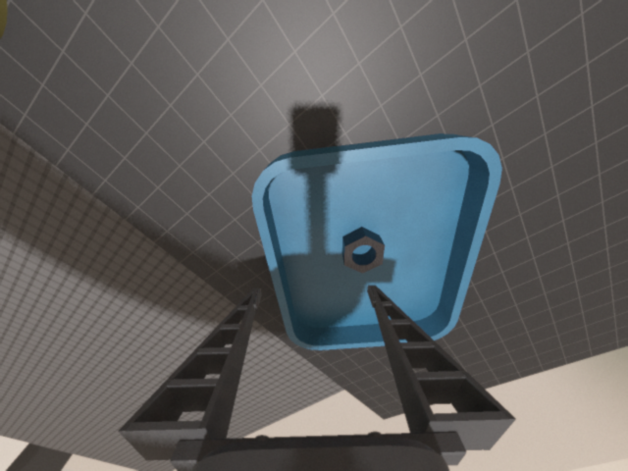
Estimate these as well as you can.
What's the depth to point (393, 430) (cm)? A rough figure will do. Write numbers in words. two hundred one centimetres
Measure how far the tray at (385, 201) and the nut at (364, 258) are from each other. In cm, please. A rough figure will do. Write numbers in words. five centimetres
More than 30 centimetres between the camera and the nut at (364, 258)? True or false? false
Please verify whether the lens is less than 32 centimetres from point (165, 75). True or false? true
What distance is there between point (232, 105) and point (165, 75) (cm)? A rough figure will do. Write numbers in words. four centimetres
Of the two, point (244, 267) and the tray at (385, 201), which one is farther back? point (244, 267)
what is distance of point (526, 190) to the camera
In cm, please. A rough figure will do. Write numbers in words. seventeen centimetres
